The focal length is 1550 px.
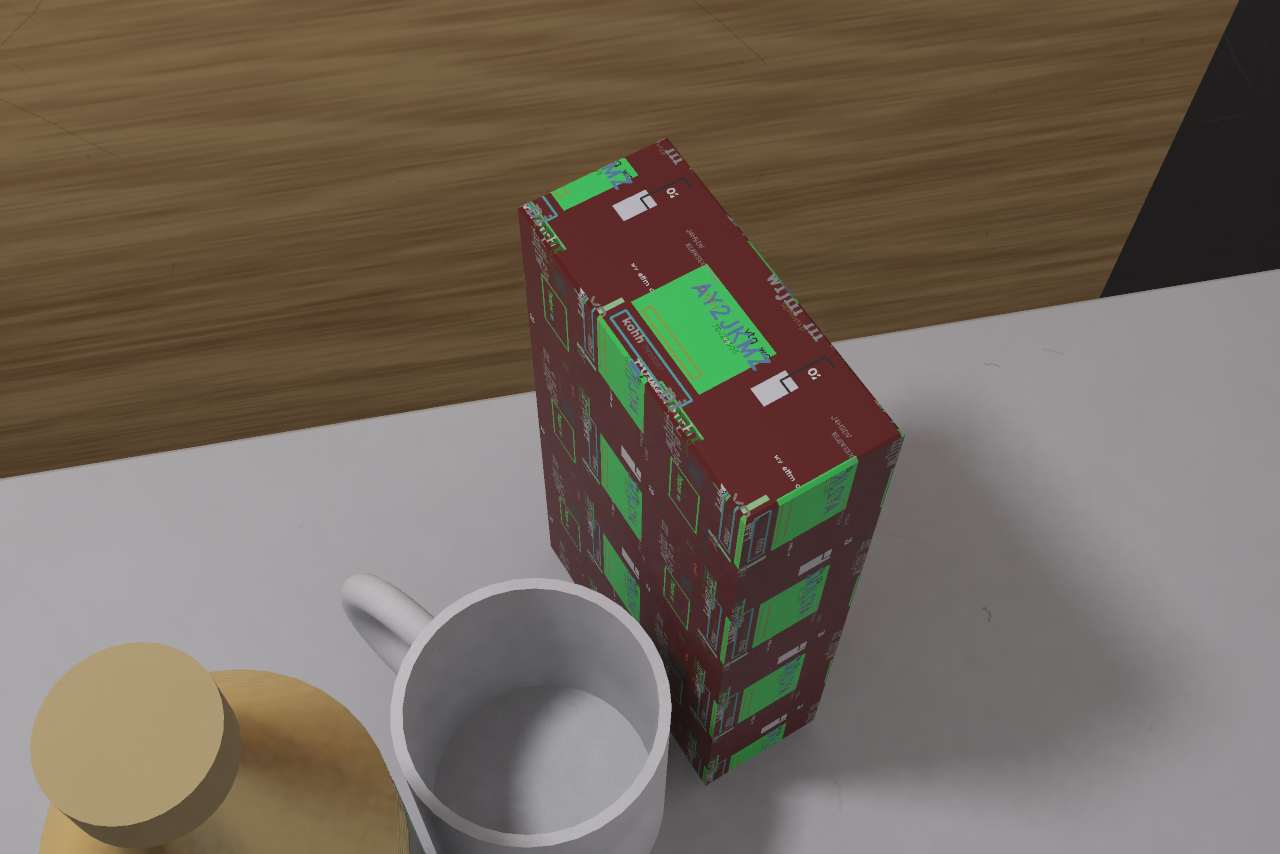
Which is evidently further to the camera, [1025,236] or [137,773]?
[1025,236]

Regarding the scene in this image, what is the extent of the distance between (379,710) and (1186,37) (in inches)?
18.70

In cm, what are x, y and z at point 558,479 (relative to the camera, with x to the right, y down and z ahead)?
(-2.3, 1.5, 43.0)

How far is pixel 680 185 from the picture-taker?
33.9cm

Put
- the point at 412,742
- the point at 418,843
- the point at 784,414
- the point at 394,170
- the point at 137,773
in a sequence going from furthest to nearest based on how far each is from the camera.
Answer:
the point at 394,170 > the point at 412,742 > the point at 418,843 > the point at 784,414 > the point at 137,773

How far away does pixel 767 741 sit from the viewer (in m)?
0.449

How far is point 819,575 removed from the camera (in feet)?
1.152

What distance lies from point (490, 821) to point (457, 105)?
0.317 m

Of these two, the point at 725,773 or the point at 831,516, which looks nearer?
the point at 831,516

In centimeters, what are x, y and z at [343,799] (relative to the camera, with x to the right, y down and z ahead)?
(-5.5, 6.9, 28.6)

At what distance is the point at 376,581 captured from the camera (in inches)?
16.19

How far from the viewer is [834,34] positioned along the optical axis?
0.647m

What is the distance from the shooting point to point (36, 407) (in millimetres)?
767

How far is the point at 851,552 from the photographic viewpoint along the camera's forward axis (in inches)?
13.81

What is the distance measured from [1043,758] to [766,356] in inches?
7.87

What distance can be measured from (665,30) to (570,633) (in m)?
0.298

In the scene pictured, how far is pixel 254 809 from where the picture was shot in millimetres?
264
